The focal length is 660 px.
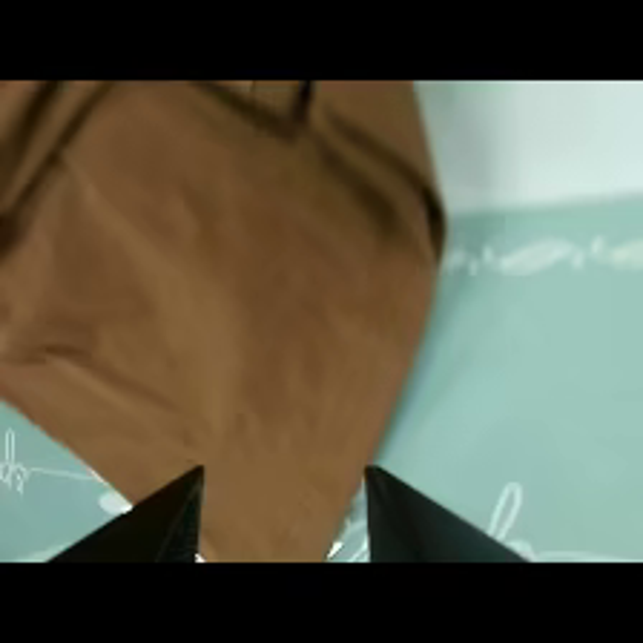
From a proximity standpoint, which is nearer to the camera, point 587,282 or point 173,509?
point 173,509

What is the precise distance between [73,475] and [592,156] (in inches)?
13.12

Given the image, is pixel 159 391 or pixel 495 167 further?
pixel 159 391

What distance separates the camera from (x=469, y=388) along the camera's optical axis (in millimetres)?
260

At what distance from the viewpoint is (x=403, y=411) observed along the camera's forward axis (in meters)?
0.278

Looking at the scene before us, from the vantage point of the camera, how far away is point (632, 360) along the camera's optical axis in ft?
0.737

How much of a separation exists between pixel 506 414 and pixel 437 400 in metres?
0.028

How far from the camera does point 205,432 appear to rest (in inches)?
13.16

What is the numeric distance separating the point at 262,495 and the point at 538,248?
17.5 cm

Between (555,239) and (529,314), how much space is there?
28mm

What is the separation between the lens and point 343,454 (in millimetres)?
299

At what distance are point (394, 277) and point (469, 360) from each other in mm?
44

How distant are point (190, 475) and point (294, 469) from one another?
0.442 ft

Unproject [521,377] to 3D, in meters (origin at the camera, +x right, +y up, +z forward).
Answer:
(0.091, -0.008, 0.248)

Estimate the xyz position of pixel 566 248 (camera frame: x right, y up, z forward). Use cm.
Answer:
(10.0, 3.8, 22.9)

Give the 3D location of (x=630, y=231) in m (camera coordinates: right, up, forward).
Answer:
(0.115, 0.041, 0.217)

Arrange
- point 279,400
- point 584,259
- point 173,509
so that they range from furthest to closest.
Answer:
point 279,400, point 584,259, point 173,509

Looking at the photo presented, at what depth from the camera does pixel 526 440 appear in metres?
0.252

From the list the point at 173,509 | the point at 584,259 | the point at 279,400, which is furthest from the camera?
the point at 279,400

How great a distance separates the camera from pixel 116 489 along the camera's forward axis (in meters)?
0.389

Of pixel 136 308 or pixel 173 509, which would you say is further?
pixel 136 308

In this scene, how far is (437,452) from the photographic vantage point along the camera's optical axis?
273 mm

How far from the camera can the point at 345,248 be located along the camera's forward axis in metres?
0.270
